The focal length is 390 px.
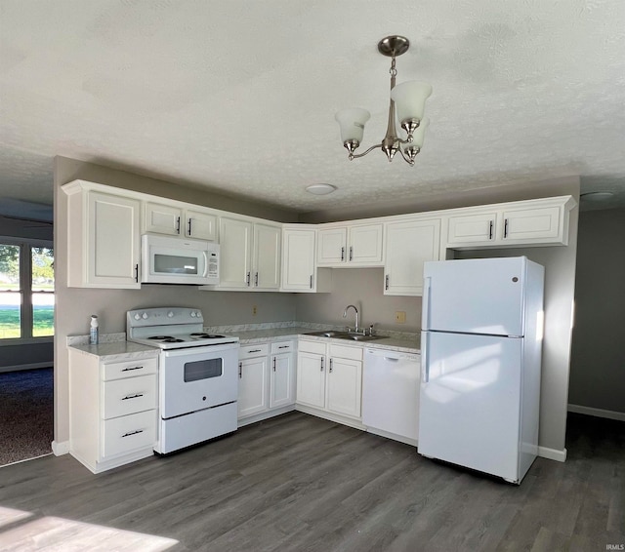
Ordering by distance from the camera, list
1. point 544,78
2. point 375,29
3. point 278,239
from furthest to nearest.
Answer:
point 278,239
point 544,78
point 375,29

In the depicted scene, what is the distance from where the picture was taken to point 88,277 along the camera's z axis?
3.01 m

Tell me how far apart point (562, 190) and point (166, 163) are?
3.38 metres

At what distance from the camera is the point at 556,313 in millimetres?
3398

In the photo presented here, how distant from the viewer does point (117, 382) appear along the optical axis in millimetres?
2896

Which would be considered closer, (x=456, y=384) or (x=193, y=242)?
(x=456, y=384)

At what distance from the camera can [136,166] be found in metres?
3.34

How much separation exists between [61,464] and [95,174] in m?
2.34

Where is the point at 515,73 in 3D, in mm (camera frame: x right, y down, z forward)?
(922, -922, 1776)

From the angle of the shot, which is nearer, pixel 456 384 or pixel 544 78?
pixel 544 78

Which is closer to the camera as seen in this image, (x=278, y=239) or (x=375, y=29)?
(x=375, y=29)

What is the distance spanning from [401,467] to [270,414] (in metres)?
1.59

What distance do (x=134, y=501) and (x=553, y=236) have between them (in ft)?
11.7

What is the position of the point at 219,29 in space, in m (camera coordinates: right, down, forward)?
(-0.36, -0.96, 1.53)

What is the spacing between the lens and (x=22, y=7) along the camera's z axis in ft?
4.63

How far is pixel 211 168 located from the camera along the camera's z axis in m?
3.37

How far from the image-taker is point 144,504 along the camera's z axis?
2.48 m

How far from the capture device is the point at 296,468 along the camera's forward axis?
3055 millimetres

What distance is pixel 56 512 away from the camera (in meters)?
2.38

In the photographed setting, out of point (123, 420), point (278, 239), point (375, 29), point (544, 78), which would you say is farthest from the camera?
point (278, 239)

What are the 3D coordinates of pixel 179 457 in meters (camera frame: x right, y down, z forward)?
(-1.08, 1.47, 3.16)

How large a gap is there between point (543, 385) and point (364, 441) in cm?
166

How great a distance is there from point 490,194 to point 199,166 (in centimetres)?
272
